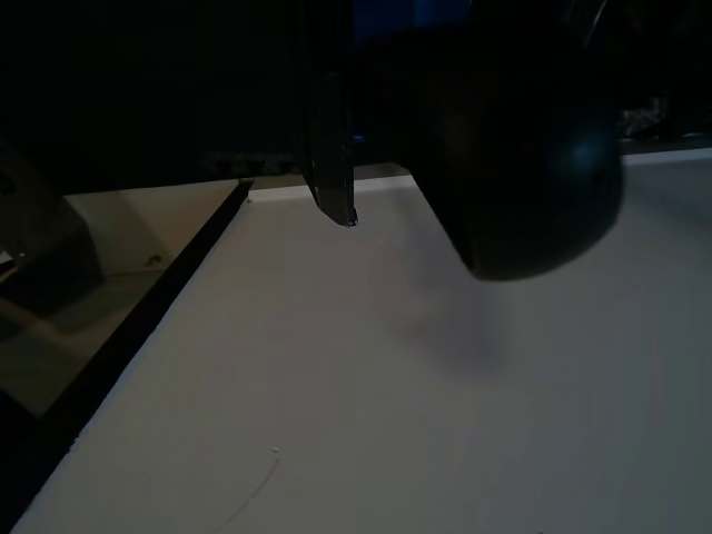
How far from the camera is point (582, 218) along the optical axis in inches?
4.11

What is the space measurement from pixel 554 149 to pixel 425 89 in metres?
0.03

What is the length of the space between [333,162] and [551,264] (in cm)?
6.4

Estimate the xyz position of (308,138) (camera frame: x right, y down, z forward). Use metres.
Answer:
(-0.009, -0.028, 0.091)

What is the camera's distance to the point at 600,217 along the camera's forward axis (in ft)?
0.35

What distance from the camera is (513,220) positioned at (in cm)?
10.6

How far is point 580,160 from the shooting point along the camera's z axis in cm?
10.0

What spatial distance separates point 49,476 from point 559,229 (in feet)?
0.88

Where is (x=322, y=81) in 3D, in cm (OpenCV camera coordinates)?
(-0.6, -3.6, 8.2)

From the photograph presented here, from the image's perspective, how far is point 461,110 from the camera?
0.09 metres

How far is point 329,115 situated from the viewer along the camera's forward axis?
87mm

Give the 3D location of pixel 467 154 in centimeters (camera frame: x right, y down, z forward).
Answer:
(2.7, -2.8, 10.3)

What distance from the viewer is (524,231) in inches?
4.20

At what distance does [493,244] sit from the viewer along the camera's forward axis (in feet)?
0.36

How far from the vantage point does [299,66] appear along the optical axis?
79 millimetres
